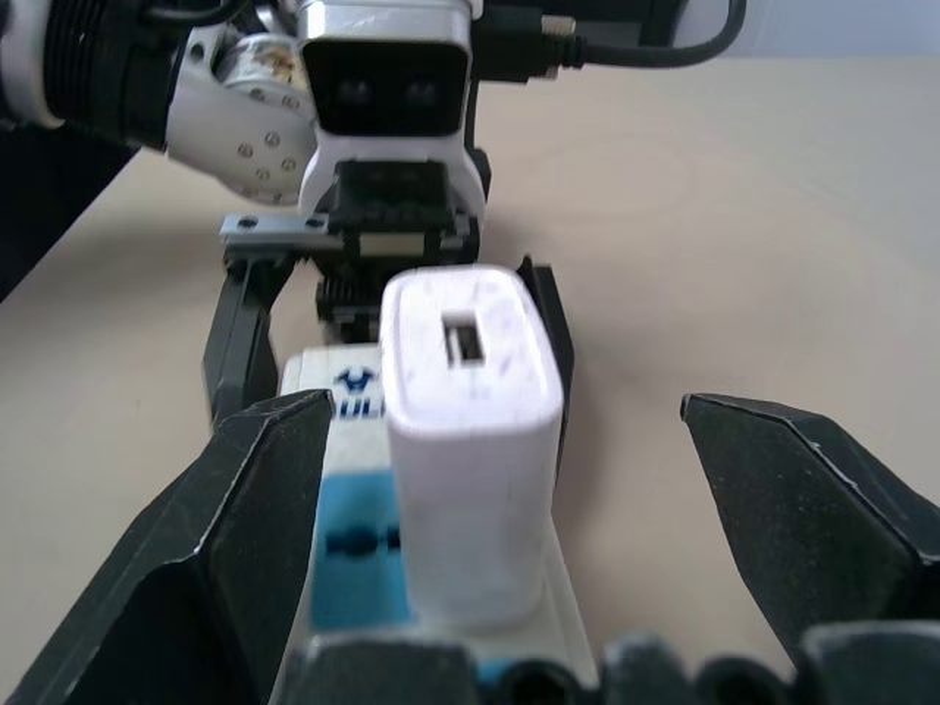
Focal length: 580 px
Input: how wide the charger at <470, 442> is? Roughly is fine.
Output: Approximately 1 inch.
